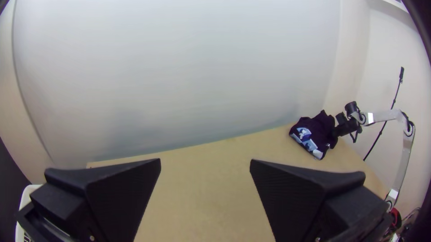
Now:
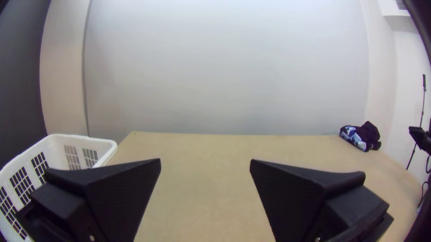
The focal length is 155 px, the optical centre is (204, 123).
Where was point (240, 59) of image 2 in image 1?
[183, 68]
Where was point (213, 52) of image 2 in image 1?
[151, 66]
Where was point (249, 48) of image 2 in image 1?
[193, 52]
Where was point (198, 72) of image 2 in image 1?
[138, 91]
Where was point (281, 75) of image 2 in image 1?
[232, 76]
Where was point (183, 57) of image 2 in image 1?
[118, 78]
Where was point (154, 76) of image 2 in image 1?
[95, 104]
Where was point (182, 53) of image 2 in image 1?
[117, 74]
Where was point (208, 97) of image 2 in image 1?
[153, 114]
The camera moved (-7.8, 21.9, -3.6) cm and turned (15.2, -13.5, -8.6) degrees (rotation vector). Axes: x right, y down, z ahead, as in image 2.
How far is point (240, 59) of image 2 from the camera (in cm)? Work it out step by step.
Same point in image 1: (183, 68)
Lens distortion: too large to triangulate
Depth: about 60.6 cm
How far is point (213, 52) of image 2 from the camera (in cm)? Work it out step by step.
Same point in image 1: (151, 66)
Lens distortion: too large to triangulate
Depth: about 59.6 cm
